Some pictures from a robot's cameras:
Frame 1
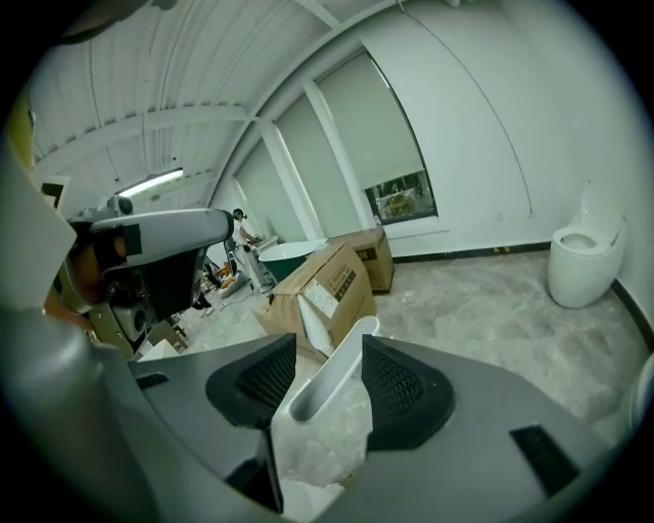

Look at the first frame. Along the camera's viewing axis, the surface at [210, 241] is nine centimetres out.
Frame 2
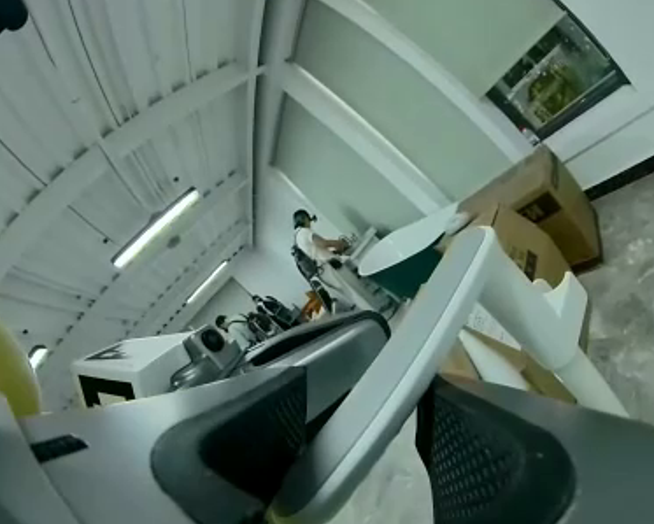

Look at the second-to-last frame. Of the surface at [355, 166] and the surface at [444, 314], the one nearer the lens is the surface at [444, 314].
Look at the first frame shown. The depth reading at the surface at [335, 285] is seventy-nine centimetres.
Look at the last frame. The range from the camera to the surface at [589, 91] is ninety-four centimetres.
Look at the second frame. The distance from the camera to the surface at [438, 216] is two hundred two centimetres.
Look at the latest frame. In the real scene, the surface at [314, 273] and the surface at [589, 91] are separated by two hundred eighty-eight centimetres, point to point.
